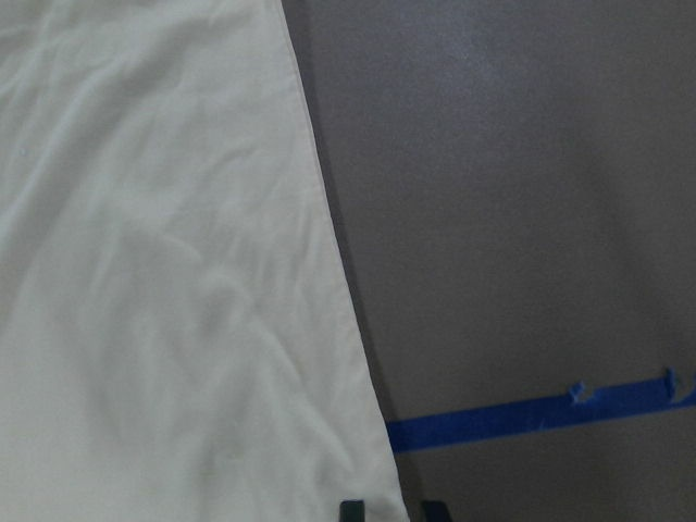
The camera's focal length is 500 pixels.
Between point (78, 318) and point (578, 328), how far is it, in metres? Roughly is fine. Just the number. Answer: 0.18
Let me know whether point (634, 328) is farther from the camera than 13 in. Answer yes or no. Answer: No
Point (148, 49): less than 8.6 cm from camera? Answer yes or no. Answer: No
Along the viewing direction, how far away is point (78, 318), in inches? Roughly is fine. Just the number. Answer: 7
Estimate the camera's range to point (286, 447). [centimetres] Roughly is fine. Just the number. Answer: 17
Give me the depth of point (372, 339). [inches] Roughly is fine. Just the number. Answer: 7
